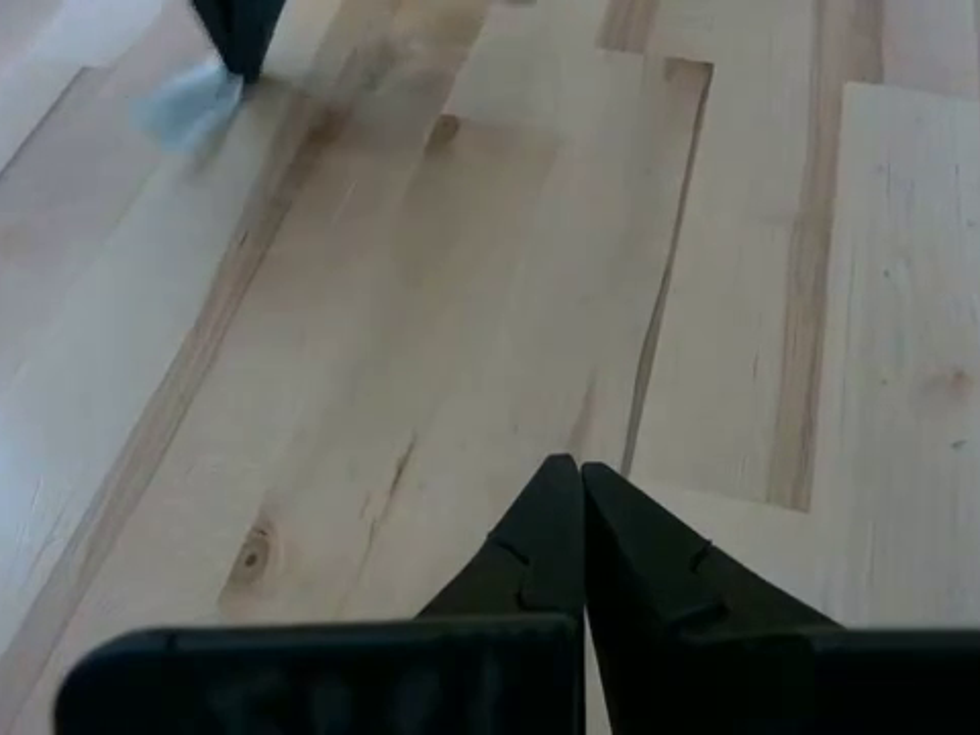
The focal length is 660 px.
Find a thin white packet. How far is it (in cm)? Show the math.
Pixel: (186, 111)
Opposite edges: (151, 136), (238, 75)
Size in pixels = sqrt((238 - 151)**2 + (136 - 75)**2) = 106 px
True size ~ 3.8 cm
Distance = focal length * true size / size in pixels = 660 * 3.8 / 106 = 23.7 cm
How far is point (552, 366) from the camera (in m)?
0.179
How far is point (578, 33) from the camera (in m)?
0.242
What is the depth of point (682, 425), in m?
0.169
